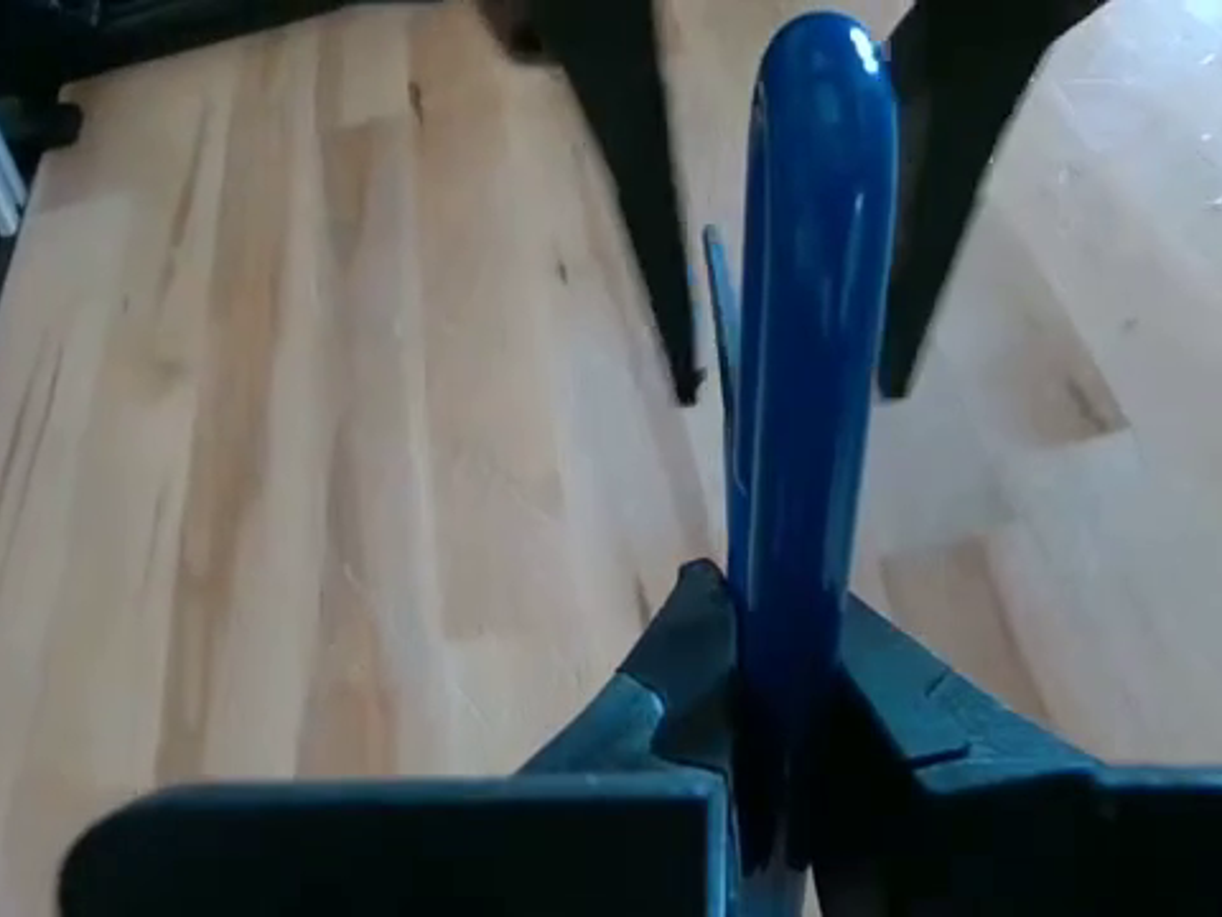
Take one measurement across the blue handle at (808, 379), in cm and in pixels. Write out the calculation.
Physical size ≈ 1.2 cm
Edges: (732, 372), (872, 385)
Size in pixels = √((872 − 732)² + (385 − 372)²) = 141 px
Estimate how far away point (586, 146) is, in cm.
34.6
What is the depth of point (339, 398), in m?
0.299
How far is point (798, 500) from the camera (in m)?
0.068
